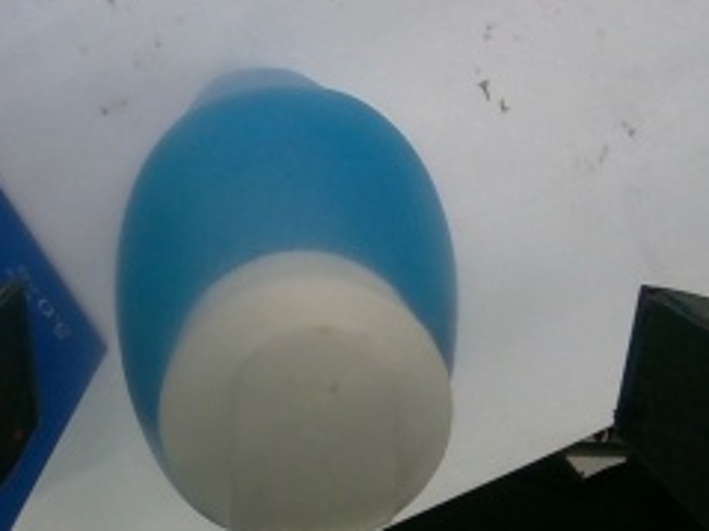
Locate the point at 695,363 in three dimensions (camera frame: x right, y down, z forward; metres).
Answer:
(0.043, 0.013, 0.089)

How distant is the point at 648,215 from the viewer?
0.27 metres

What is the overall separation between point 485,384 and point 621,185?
96 millimetres

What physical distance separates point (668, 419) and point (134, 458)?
0.23 m

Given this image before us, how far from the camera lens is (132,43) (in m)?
0.22

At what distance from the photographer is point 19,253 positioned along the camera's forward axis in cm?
21.6

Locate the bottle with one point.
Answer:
(286, 206)

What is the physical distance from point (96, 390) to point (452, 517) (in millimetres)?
289

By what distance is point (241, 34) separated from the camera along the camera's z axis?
0.23 meters

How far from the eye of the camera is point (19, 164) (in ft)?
0.73

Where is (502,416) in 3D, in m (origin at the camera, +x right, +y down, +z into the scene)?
(0.062, 0.065, 0.288)

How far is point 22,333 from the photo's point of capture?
0.09 metres

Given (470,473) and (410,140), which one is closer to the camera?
(410,140)

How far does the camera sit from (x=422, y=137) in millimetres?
249

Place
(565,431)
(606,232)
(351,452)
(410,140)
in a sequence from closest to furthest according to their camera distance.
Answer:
(351,452), (410,140), (606,232), (565,431)

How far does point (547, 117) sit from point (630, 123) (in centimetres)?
3.3

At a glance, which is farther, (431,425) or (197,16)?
(197,16)

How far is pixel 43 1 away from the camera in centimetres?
21.1

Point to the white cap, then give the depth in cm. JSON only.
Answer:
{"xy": [307, 401], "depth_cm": 5.9}
